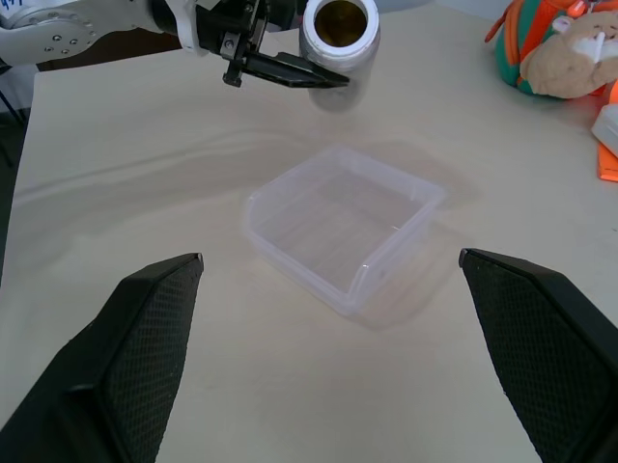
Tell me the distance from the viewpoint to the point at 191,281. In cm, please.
From where the picture was taken, the point at 191,281 is about 9.2 cm away.
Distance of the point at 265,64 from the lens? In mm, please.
The point at 265,64 appears at a camera distance of 268 mm.
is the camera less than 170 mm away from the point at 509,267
Yes.
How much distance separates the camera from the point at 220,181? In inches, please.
The point at 220,181 lies at roughly 13.8 in from the camera.
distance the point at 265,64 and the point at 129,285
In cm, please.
distance from the point at 265,64 to the point at 129,285 is roughly 23.2 cm
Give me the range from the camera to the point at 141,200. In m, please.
Measured from the camera, the point at 141,200 is 0.334 m away.
